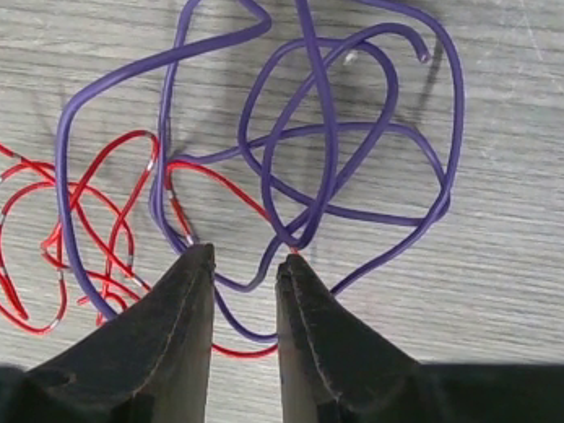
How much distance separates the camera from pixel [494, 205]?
16.0 cm
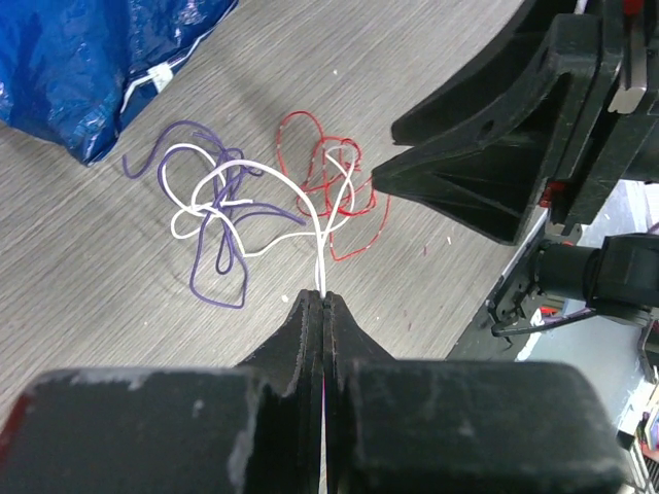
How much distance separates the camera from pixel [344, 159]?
31.5 cm
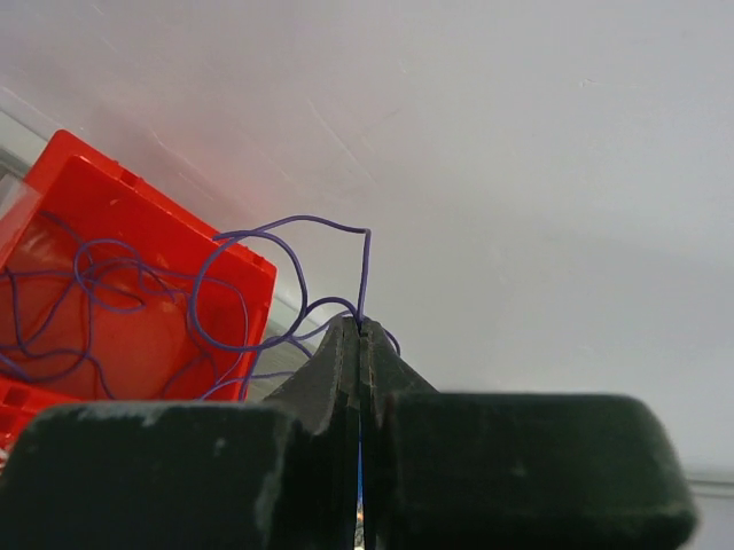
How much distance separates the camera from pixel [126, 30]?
20.7 cm
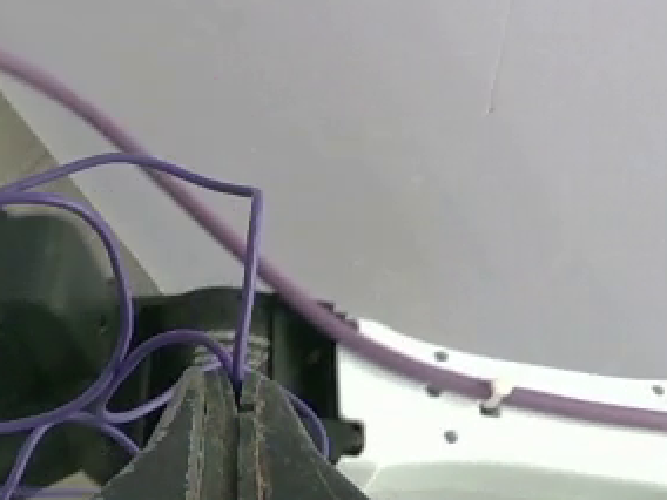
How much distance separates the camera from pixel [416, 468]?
32.2 cm
